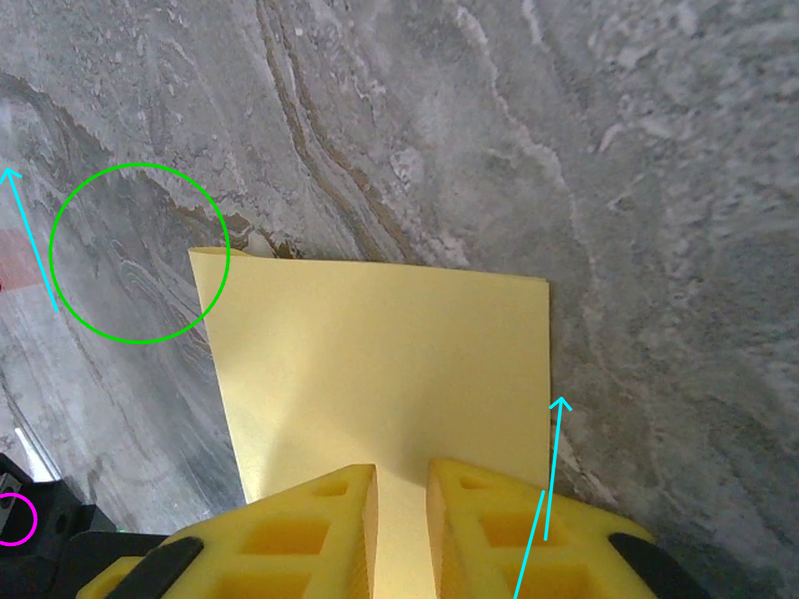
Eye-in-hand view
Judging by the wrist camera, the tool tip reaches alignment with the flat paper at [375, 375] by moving up.
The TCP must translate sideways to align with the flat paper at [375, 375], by 0.6 cm to the left.
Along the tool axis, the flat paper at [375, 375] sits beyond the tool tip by 1.1 cm.
